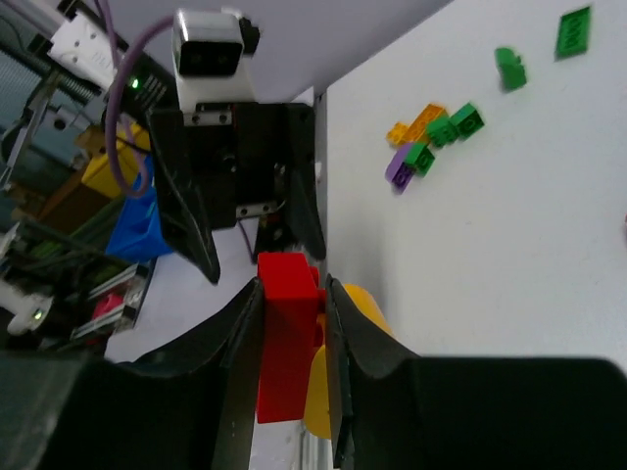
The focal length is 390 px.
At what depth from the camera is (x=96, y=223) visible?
12.055ft

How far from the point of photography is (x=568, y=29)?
46.0 cm

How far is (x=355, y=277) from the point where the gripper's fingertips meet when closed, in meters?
0.369

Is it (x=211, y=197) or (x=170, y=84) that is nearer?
(x=211, y=197)

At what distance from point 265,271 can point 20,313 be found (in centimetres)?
106.8

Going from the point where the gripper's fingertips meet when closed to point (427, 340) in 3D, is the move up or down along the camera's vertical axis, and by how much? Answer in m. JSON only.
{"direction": "down", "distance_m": 0.089}

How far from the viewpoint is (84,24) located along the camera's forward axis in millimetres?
450

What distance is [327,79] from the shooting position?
0.834 metres

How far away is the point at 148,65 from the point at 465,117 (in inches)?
14.31

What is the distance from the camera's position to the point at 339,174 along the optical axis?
0.639 metres

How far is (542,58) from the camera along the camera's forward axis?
47.9 cm

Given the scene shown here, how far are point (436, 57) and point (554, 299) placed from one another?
1.452 feet

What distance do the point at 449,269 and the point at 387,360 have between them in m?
0.383

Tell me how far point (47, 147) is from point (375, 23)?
398.6 cm

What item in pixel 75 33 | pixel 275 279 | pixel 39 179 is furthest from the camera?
pixel 39 179

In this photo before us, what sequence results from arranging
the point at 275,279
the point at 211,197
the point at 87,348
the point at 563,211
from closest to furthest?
the point at 275,279, the point at 211,197, the point at 563,211, the point at 87,348

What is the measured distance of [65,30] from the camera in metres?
0.452

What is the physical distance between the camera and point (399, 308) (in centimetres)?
44.5

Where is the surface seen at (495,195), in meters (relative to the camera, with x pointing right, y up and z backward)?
(0.206, 0.051, -0.433)

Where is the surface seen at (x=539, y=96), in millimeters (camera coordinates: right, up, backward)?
(271, 173, -455)

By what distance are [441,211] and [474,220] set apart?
1.82 inches

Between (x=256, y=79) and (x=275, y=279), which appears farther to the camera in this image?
(x=256, y=79)

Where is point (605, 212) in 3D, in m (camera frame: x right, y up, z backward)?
(0.270, 0.026, -0.350)

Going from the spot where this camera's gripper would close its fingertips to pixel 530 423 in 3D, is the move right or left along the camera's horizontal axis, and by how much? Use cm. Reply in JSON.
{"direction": "right", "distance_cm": 2.4}

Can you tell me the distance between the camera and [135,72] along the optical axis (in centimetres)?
31.0

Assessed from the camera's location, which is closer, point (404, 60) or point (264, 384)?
point (264, 384)

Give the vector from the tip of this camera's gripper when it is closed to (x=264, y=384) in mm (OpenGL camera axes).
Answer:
(-13, -40, -2)
